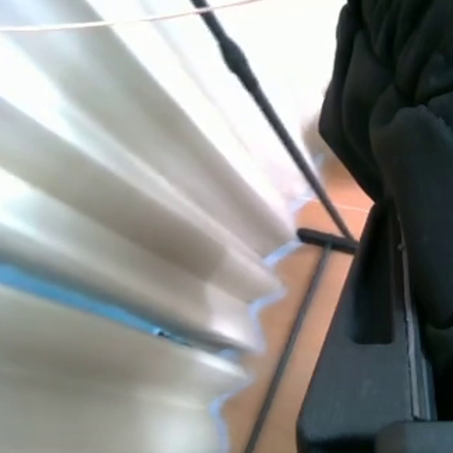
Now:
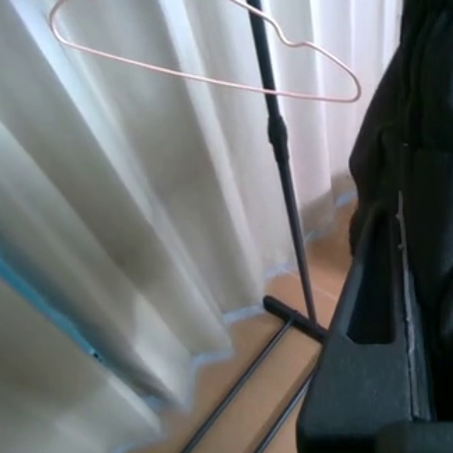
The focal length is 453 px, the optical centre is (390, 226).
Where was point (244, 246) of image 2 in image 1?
[257, 187]
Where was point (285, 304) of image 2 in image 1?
[318, 231]
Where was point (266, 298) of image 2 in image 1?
[300, 231]
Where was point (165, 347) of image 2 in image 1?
[219, 305]
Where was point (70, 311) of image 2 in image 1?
[112, 302]
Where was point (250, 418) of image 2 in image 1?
[321, 344]
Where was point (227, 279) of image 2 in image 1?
[254, 224]
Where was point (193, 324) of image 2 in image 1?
[236, 276]
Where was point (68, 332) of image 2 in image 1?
[121, 320]
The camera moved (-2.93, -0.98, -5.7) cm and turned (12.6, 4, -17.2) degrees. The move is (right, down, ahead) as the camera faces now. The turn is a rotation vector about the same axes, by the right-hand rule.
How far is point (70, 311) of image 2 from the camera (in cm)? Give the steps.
Same point in image 1: (112, 302)
Lens distortion: too large to triangulate
Depth ≈ 80.7 cm
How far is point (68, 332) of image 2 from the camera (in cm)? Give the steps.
Same point in image 1: (121, 320)
Lens distortion: small
Corrected for the turn = (121, 320) rotated by (-12.6, -4, 17.2) degrees = (27, 336)
Shift in x = 27 - 68 = -41 px
Pixels from centre = 27 - 390 = -363 px
Depth = (focal length · move right - pixels from centre · move ahead) / shift = (453 · (-2.93) - (-363) · (-5.7)) / (-41) = (-1327.29 - 2069.1) / (-41) = -3396.39 / (-41) = 82.8 cm
